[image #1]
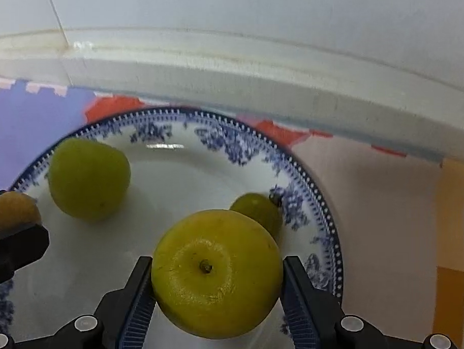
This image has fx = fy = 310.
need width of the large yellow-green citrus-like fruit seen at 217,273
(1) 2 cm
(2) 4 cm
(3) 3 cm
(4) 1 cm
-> (2) 4 cm
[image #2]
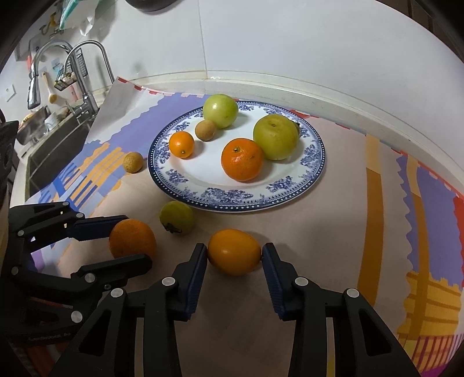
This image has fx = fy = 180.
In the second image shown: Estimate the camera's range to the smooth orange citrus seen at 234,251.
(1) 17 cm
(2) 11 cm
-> (2) 11 cm
